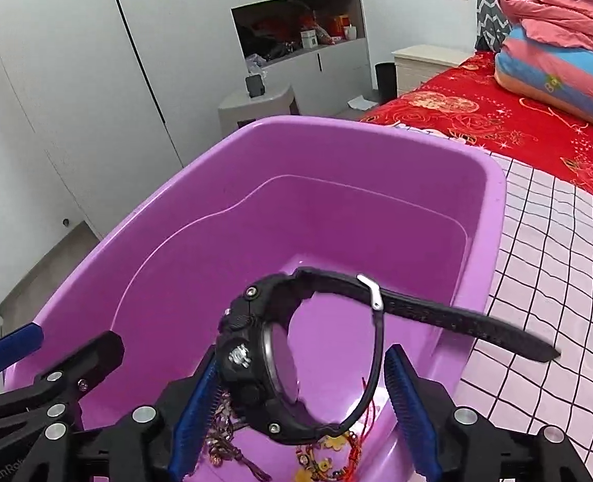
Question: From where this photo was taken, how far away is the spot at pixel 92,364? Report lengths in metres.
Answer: Somewhere near 0.107 metres.

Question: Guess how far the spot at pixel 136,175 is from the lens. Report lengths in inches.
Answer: 51.2 inches, roughly.

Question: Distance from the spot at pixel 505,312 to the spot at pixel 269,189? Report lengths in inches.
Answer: roughly 11.9 inches

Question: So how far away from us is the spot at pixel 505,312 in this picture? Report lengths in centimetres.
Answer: Roughly 29.8 centimetres.

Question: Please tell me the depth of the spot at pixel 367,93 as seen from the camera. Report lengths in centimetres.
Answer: The camera is 217.6 centimetres from the spot at pixel 367,93.

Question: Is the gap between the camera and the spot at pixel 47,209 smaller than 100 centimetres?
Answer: no

